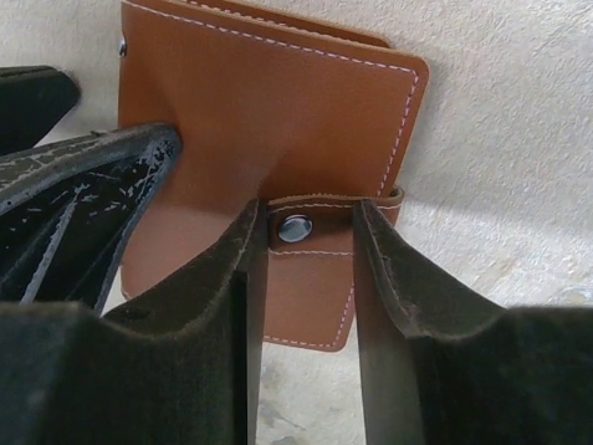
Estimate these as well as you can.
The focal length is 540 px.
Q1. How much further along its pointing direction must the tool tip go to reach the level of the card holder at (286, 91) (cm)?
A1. 1.7

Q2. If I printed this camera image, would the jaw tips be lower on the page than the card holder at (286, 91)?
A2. yes

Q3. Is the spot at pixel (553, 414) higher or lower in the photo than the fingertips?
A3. lower

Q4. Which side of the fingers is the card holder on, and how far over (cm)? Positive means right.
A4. -0.6

